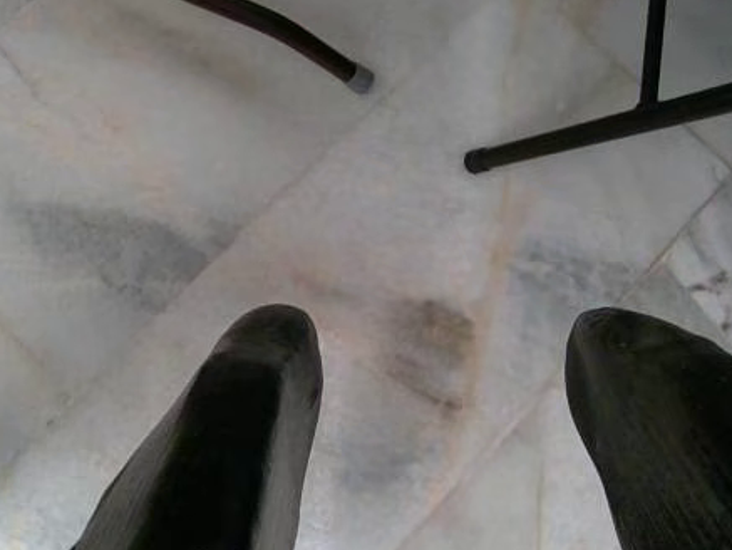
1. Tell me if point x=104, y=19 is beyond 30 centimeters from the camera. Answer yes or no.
Yes
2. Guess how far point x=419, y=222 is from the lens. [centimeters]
68.5 centimeters
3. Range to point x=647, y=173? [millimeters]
722 millimeters
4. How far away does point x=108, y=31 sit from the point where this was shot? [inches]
26.6 inches
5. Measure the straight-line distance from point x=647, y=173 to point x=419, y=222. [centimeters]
25.0 centimeters
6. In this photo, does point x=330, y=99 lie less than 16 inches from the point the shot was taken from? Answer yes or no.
No
